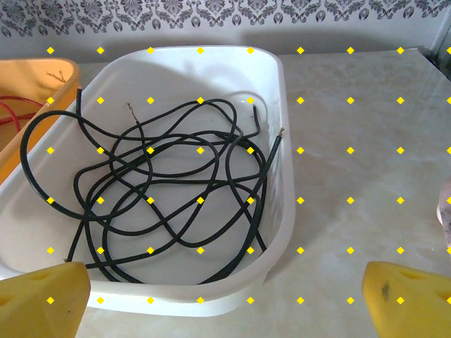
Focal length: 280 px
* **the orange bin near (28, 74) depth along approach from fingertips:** 232 mm
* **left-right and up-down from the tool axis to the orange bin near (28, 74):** Left 204 mm / up 40 mm
